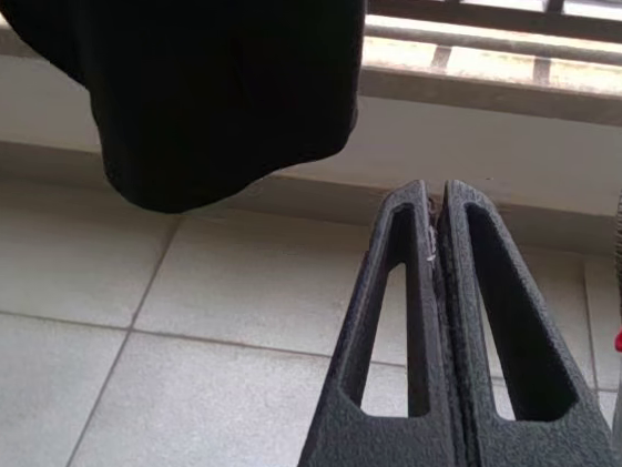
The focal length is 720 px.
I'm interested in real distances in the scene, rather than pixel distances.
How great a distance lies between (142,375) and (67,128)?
0.394m

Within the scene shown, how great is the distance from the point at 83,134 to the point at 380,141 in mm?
443

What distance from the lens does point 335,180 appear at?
1.045m

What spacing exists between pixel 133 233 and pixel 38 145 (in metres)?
0.201

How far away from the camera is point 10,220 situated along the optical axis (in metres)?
1.111

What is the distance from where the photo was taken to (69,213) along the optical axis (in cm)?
112.1

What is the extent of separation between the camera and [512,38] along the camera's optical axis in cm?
91.1

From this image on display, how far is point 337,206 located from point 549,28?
0.394m

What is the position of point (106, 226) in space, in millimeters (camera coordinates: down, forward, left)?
(-11, 1103, 303)

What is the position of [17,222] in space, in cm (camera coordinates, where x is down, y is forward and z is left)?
(-1.8, 110.8, 43.5)

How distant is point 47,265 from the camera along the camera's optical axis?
1.053m

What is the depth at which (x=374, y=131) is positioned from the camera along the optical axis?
965 millimetres

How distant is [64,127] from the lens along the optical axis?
1.078 metres

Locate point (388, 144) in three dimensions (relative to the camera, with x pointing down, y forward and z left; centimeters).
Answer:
(-12.2, 97.5, -10.7)

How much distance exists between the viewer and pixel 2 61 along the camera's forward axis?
1.010 metres

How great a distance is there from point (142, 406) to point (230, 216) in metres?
0.332

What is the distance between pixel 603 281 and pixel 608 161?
0.193 m

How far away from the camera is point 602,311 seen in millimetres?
978
